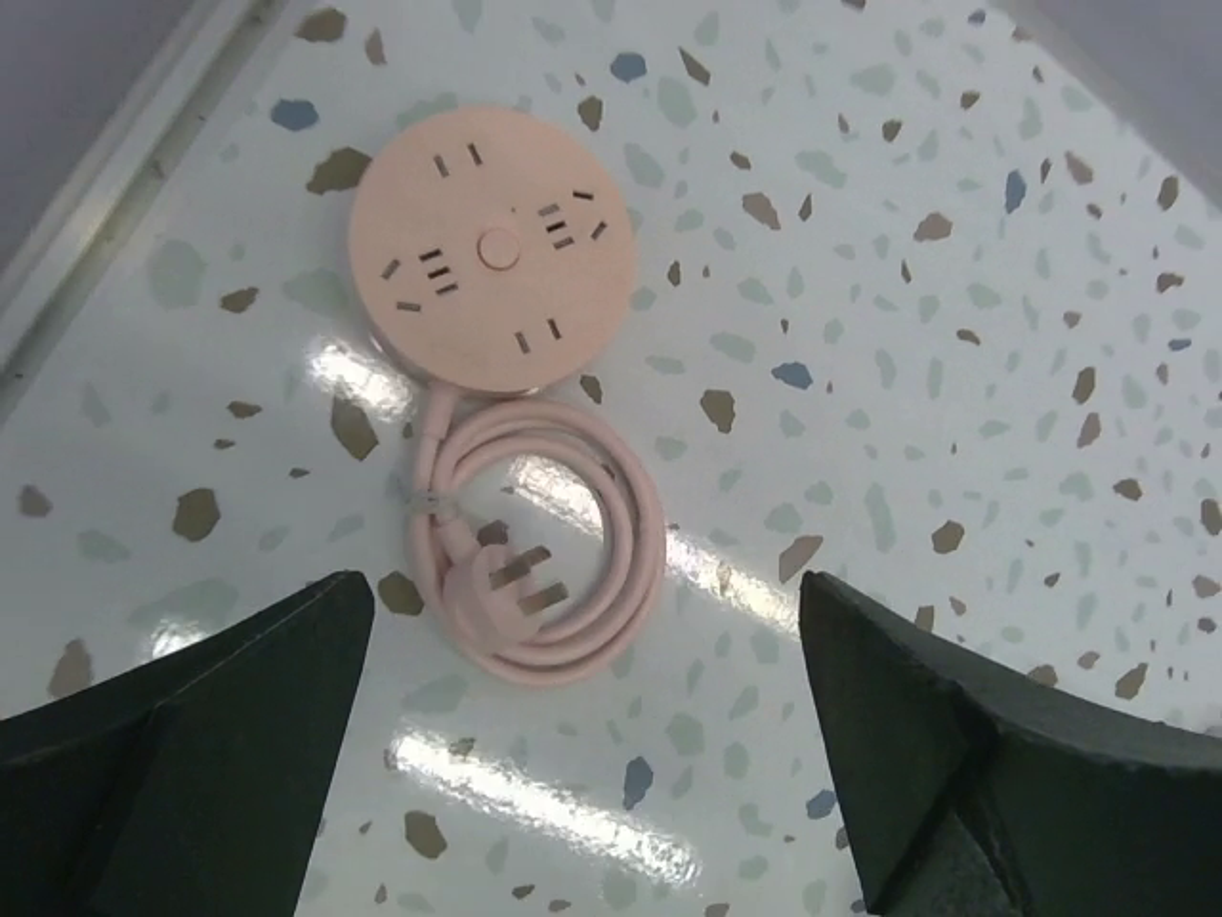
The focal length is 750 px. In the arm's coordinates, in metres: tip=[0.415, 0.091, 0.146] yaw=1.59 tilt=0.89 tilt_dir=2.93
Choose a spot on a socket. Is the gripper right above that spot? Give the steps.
Socket: at (489, 234)
Where the gripper would land: (495, 533)
Gap right in the image ≈ -0.007 m
Gap up in the image ≈ 0.107 m
Image right, in the arm's axes = (cos(yaw), sin(yaw)) = (cos(1.59), sin(1.59)) = (-0.019, 1.000)
Image up, in the arm's axes = (-sin(yaw), cos(yaw)) = (-1.000, -0.019)
Move = gap right × image right + gap up × image up = -0.007 × (-0.019, 1.000) + 0.107 × (-1.000, -0.019) = (-0.107, -0.009) m
Goal = tip + move = (0.415, 0.091) + (-0.107, -0.009) = (0.308, 0.082) m
Distance to move = √((-0.107)² + (-0.009)²) = 0.107 m
Lined up (within 0.02 m)? 0.107 ≥ 0.02, so no
